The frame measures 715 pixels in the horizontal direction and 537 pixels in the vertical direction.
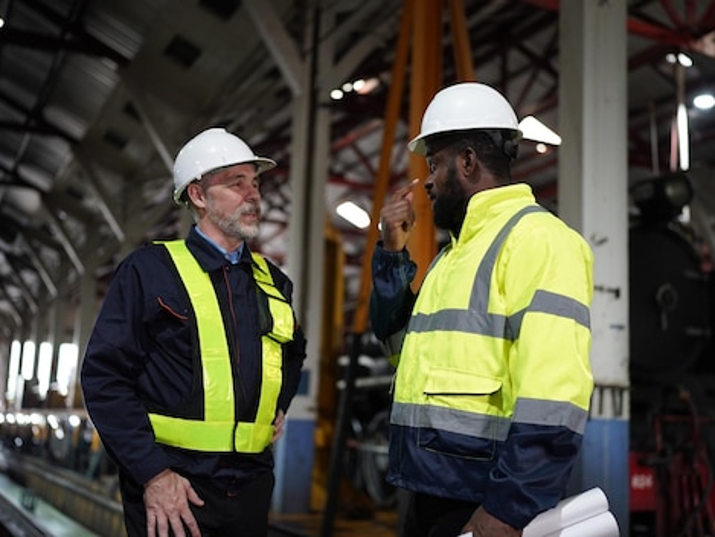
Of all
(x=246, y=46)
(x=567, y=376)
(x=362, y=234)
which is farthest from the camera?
(x=362, y=234)

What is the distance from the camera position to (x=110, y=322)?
2.40 metres

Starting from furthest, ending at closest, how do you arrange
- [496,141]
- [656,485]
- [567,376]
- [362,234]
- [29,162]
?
1. [362,234]
2. [29,162]
3. [656,485]
4. [496,141]
5. [567,376]

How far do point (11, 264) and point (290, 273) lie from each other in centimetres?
2038

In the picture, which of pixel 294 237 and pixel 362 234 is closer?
pixel 294 237

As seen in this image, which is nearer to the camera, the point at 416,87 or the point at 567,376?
the point at 567,376

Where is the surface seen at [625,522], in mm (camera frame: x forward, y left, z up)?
(5005, -1507, -1426)

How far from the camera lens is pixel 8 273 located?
30978 millimetres

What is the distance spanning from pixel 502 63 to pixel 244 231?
1034cm

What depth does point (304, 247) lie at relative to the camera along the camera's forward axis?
353 inches

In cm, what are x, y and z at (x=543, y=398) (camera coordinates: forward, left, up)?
(185, -39, -27)

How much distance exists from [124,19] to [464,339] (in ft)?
37.0

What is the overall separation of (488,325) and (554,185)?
51.9 feet

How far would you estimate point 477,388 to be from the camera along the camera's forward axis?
2.00 meters

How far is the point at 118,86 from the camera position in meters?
13.9

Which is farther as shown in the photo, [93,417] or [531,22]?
[531,22]

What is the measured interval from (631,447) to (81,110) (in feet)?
40.9

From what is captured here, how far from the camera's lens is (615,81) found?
5452 millimetres

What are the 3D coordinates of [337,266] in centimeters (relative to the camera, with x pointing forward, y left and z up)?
(993, 22, 3)

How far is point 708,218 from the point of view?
48.3 ft

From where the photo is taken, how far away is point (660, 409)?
6099 millimetres

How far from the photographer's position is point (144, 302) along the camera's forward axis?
7.98ft

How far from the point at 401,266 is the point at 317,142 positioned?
21.9 feet
